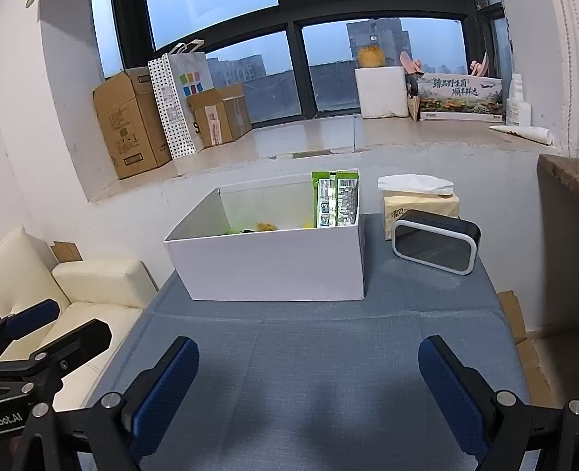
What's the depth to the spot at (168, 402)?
80 millimetres

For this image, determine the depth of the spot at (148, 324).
422 millimetres

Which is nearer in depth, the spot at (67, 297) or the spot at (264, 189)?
the spot at (264, 189)

